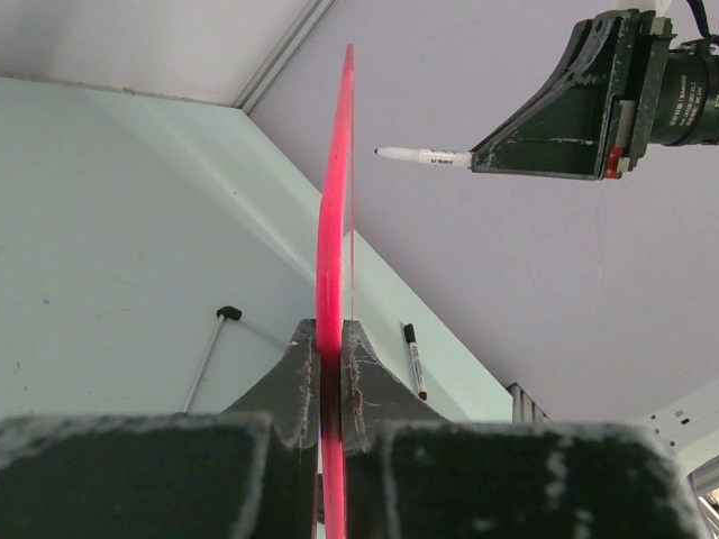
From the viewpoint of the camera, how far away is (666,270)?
77.3cm

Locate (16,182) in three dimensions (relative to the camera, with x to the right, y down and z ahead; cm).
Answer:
(-28.2, -7.2, 38.3)

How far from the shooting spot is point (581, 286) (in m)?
0.815

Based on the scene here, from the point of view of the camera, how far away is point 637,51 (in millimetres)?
294

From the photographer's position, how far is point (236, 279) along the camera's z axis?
0.508 meters

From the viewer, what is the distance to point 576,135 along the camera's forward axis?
32.4cm

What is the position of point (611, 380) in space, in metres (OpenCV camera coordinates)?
(0.430, 0.189, 0.838)

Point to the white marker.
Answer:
(421, 156)

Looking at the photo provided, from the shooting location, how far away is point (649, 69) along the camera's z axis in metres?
0.291

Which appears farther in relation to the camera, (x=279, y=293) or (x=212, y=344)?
(x=279, y=293)

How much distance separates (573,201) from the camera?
2.588ft

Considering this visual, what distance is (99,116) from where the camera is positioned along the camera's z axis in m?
0.538

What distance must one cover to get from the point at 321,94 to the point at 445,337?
1.578 ft

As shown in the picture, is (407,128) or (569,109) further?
(407,128)

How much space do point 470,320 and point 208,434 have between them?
2.871 feet

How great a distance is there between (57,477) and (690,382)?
0.960m

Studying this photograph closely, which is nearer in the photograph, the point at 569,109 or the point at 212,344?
the point at 569,109

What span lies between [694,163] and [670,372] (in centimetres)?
33.6
